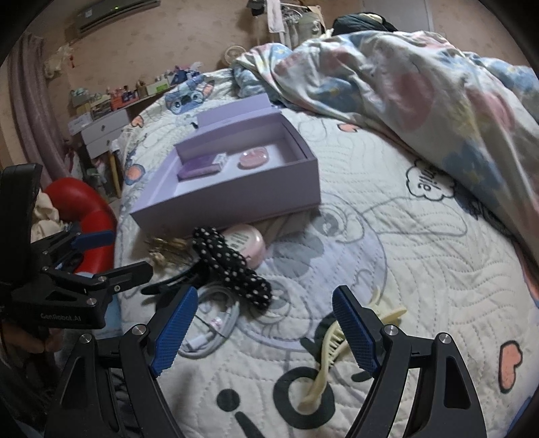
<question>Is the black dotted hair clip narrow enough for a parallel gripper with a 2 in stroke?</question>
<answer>Yes.</answer>
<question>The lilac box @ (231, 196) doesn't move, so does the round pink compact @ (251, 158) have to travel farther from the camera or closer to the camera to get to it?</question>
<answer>Closer.</answer>
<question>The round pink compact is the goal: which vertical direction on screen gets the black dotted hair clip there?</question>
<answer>Up.</answer>
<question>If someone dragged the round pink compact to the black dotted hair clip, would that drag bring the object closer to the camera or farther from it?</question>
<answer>Closer.</answer>
